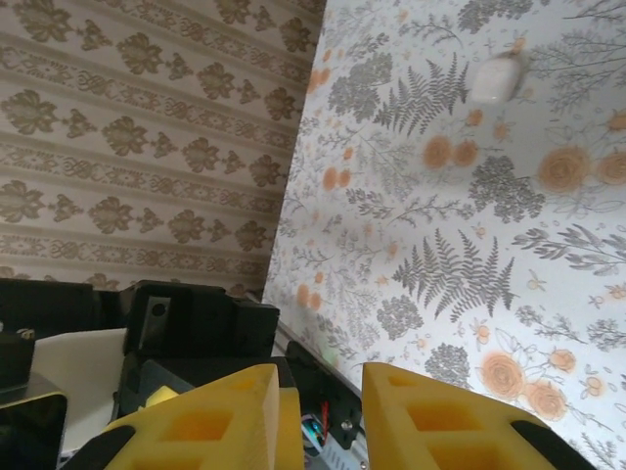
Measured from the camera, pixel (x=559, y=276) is 32.4 centimeters away.
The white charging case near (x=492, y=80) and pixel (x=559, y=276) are 20.1 centimeters apart.
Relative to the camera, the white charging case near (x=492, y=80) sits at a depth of 38.1 centimeters.
